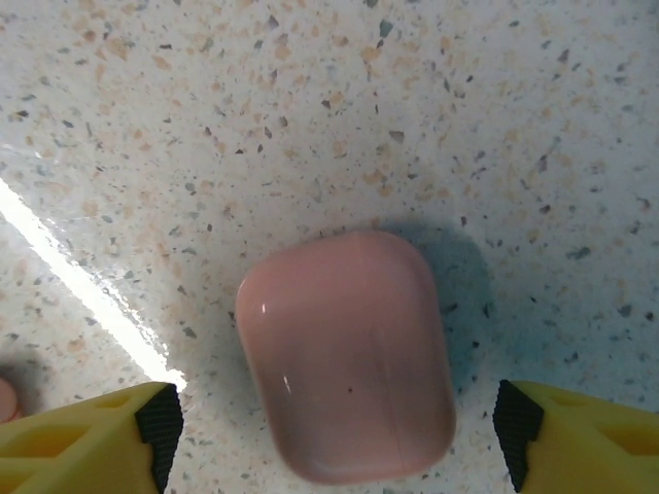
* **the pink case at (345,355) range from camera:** 8.4 centimeters
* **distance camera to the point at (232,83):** 9.0 centimeters
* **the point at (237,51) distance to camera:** 8.9 centimeters
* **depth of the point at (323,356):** 8.5 centimeters
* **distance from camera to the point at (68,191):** 9.7 centimeters
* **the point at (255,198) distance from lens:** 9.6 centimeters
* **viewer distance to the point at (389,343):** 8.3 centimeters
